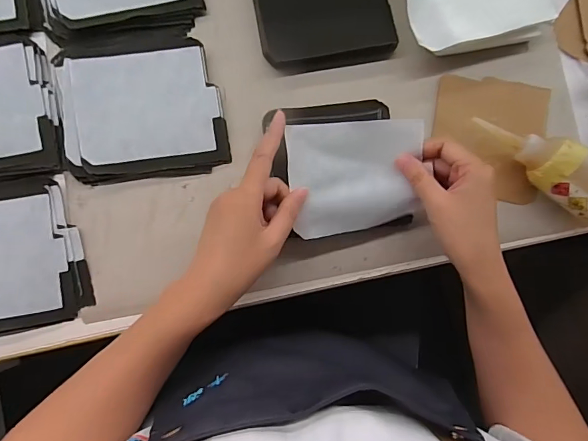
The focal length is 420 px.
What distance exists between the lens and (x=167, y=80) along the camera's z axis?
16.50 inches

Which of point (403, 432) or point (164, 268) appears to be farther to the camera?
point (164, 268)

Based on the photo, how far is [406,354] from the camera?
57.4 centimetres

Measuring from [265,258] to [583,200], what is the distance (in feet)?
1.033

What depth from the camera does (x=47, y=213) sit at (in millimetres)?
399

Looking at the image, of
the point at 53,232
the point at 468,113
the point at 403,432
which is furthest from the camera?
the point at 468,113

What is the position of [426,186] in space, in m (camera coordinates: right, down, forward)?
(0.116, -0.030, 0.357)

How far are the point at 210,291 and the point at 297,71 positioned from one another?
0.251 m

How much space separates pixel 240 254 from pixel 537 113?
358 mm

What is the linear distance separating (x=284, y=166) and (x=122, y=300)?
7.84 inches

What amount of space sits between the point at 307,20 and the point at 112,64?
0.658ft

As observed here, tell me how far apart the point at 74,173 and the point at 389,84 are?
33.1cm

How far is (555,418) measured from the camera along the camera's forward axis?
0.351 m

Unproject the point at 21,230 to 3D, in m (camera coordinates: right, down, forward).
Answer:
(-0.251, 0.009, 0.395)

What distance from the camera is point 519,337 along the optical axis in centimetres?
35.2

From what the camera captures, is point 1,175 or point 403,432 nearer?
point 403,432

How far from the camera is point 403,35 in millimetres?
439

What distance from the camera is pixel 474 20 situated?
1.371 ft

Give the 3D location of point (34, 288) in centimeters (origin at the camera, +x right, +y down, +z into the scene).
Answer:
(-23.6, 6.2, 39.0)

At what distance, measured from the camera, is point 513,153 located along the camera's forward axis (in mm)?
427

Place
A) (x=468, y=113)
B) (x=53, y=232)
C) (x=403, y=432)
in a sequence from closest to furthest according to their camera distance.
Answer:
(x=403, y=432)
(x=53, y=232)
(x=468, y=113)

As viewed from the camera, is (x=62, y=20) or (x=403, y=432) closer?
(x=403, y=432)

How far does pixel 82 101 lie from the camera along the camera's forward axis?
1.356ft
